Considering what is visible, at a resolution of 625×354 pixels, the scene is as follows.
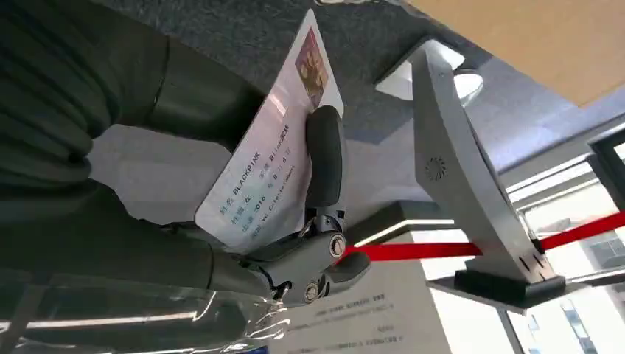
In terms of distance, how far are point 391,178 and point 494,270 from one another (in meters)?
1.603

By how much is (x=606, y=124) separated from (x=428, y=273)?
6.145 feet

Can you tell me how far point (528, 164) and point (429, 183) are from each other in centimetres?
229.5

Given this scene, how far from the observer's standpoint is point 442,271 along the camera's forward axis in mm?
3077

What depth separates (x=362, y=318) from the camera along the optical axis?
349.4cm

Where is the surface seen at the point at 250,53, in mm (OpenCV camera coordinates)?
(-231, -464, 1173)

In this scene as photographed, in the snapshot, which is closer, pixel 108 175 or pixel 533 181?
pixel 108 175

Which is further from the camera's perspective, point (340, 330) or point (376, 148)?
point (340, 330)

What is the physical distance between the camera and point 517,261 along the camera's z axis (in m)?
0.989

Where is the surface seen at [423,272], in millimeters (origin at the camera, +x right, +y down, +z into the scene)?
(1018, 860, 2932)

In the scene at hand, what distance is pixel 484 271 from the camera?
1.056m

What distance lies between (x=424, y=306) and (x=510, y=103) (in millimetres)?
1889

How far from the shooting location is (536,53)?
0.334 meters

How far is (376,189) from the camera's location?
2773mm

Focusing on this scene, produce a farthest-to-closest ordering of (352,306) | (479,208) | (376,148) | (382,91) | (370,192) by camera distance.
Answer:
1. (352,306)
2. (370,192)
3. (376,148)
4. (382,91)
5. (479,208)

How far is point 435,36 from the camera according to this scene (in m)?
1.288

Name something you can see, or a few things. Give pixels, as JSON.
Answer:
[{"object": "white card", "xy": [268, 166]}]

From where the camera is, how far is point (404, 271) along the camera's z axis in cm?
310.1
